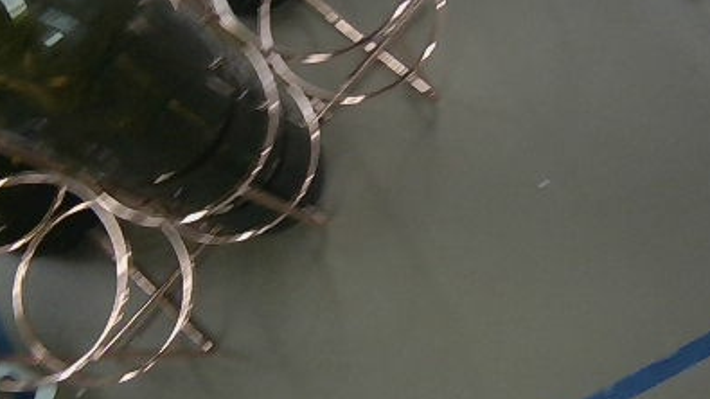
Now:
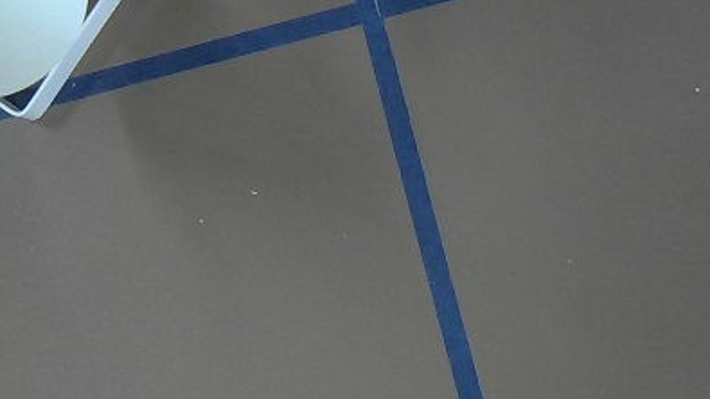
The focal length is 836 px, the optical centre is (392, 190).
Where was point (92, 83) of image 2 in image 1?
out of view
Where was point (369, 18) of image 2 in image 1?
out of view
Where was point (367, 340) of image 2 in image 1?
out of view
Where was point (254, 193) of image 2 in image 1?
out of view
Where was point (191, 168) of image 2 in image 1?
out of view
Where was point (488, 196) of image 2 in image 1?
out of view
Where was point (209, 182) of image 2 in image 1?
out of view
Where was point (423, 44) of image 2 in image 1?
out of view
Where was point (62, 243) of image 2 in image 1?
out of view
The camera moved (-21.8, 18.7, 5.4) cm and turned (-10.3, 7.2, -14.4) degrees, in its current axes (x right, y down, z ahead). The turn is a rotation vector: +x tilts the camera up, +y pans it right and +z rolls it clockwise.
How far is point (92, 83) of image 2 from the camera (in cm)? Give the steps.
Match in image 1: out of view, so can't triangulate
Depth ~ 36.2 cm
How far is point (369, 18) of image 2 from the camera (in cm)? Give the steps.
Match in image 1: out of view, so can't triangulate
Depth ~ 35.9 cm
